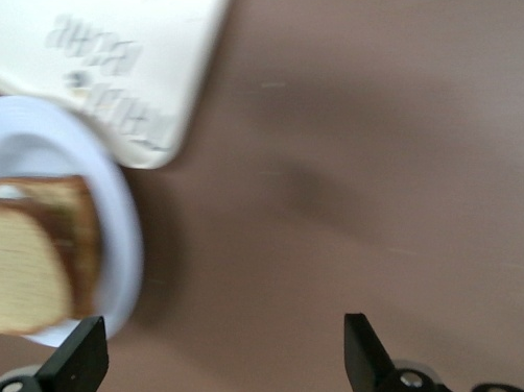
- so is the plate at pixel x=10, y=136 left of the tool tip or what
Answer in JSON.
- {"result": true}
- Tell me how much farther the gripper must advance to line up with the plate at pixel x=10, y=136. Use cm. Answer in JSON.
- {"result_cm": 18.7}
